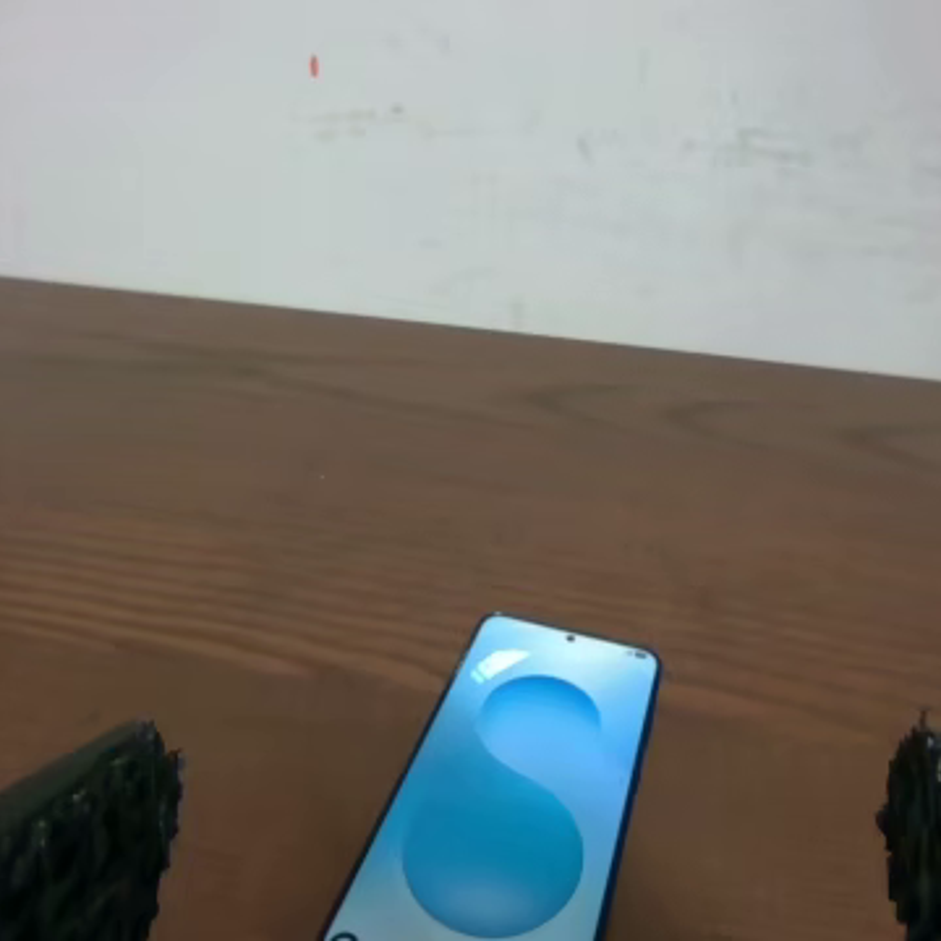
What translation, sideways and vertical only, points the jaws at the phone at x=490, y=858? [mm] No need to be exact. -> 14 mm to the left, then 148 mm down
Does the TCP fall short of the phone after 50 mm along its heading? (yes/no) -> yes
